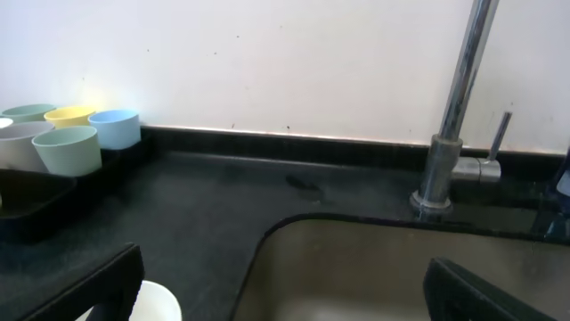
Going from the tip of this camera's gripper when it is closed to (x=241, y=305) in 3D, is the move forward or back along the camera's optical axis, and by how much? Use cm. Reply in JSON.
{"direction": "forward", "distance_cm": 17.8}

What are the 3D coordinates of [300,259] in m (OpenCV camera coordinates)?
(0.024, 0.132, 0.403)

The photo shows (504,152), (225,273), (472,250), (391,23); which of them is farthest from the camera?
(504,152)

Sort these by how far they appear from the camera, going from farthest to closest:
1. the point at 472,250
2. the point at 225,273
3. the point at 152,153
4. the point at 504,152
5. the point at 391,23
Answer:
the point at 152,153 → the point at 504,152 → the point at 391,23 → the point at 472,250 → the point at 225,273

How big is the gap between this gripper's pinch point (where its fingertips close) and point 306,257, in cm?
32.4

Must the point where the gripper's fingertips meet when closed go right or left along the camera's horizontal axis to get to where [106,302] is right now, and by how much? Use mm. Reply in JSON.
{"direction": "left", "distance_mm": 49}

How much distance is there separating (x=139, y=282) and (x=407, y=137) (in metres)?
0.47

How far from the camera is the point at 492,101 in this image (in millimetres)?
439

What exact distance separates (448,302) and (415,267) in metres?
0.35

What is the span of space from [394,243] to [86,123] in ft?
1.73

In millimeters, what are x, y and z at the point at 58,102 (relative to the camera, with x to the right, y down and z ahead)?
(-442, -119, 568)

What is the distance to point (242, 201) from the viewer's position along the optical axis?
16.54 inches

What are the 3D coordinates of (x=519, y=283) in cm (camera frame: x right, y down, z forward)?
(30.4, 15.5, 37.2)

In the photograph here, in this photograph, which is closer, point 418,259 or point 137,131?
point 418,259

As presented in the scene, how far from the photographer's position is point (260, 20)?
441 mm

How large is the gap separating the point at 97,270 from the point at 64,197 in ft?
1.18

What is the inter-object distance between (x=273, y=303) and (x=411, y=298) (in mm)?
199

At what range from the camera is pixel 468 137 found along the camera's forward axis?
1.536 feet

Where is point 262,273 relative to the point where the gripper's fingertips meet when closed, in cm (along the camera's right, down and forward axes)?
(-2.5, 9.4, 24.3)

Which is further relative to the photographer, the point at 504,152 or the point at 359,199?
the point at 504,152

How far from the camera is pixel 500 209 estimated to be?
1.317ft

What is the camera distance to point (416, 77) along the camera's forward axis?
440 mm

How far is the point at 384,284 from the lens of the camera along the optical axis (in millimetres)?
413

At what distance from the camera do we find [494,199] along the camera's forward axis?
0.42 m

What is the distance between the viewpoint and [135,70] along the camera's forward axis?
0.51 metres

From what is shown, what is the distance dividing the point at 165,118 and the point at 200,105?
0.258 ft

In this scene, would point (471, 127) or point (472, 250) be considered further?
point (471, 127)
